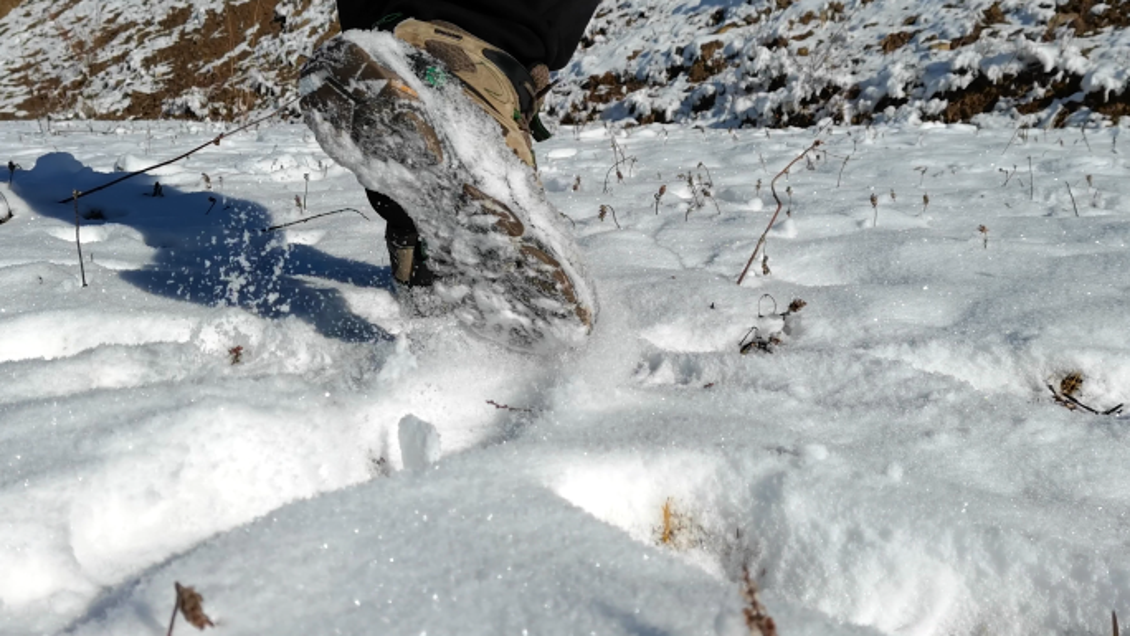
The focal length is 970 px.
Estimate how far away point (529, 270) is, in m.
0.724
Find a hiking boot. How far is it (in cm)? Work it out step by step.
Location: (455, 172)
Edge pixels: (362, 33), (567, 341)
Size in pixels = sqrt((567 - 362)^2 + (341 - 33)^2) = 370 px
Actual size ≈ 27.8 cm
Depth = focal length * actual size / size in pixels = 970 * 27.8 / 370 = 72.9 cm
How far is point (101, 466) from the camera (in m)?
0.585
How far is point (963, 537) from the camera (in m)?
0.564
